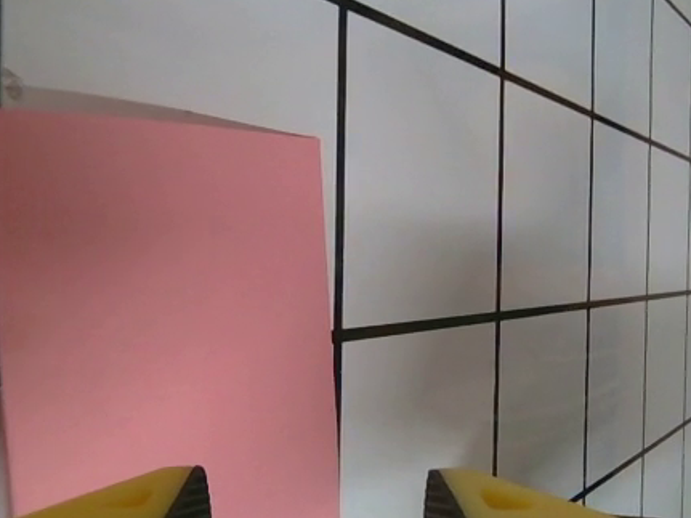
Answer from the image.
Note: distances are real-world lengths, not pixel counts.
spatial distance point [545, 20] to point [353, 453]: 22 centimeters.
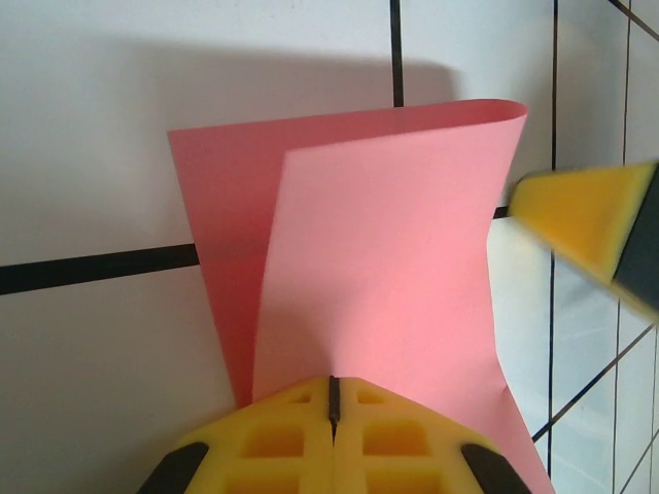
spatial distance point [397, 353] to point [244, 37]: 8 centimeters.
